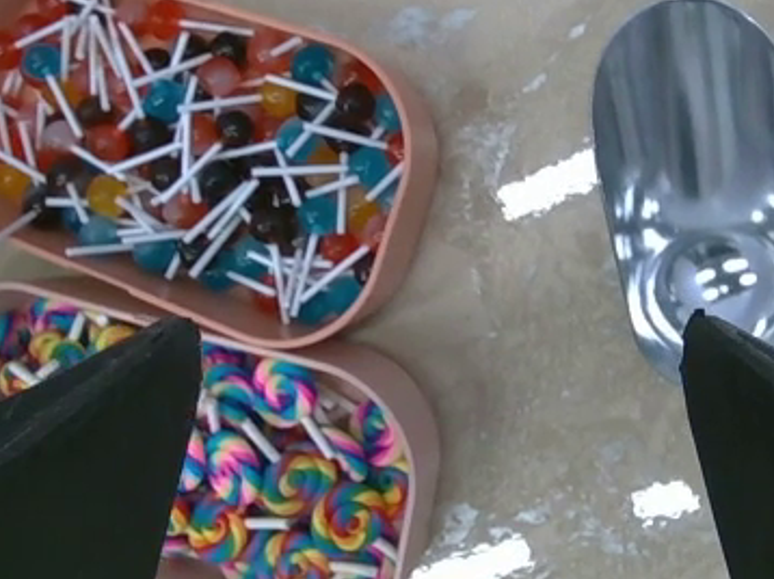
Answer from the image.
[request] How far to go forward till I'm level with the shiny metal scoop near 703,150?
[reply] 8.2 cm
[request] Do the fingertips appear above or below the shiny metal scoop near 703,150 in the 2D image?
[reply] below
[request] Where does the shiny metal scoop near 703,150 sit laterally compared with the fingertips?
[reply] right: 7.1 cm
